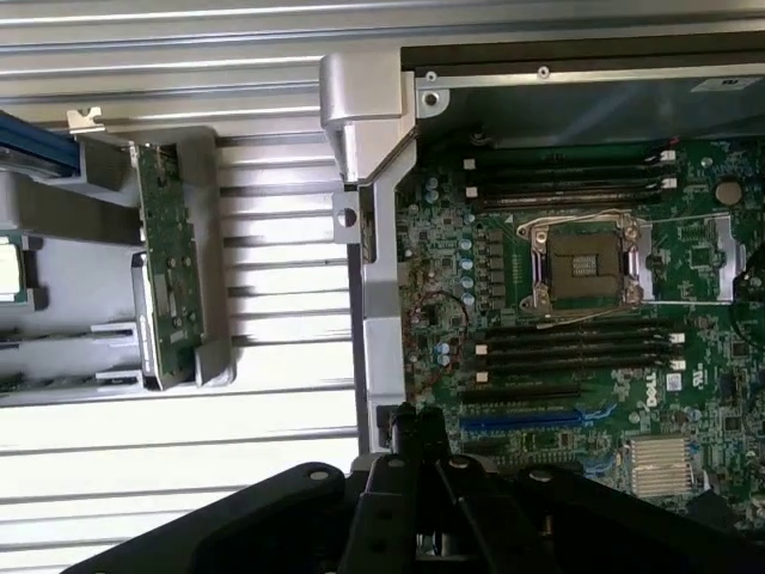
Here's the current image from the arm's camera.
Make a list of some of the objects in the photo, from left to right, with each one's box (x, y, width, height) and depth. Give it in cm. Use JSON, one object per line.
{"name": "blue plastic part", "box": [0, 111, 80, 65], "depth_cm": 31.2}
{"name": "gray plastic tray", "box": [0, 127, 235, 280], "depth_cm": 36.6}
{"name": "green circuit board card", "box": [130, 145, 74, 239], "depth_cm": 31.8}
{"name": "open metal computer case", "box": [320, 32, 445, 419], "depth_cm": 20.8}
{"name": "green computer motherboard", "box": [397, 139, 368, 391], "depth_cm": 35.9}
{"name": "blue plastic part", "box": [459, 404, 157, 28], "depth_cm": 35.8}
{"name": "blue plastic part", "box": [583, 454, 33, 23], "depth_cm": 36.1}
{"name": "silver heatsink", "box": [631, 435, 61, 62], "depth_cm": 35.9}

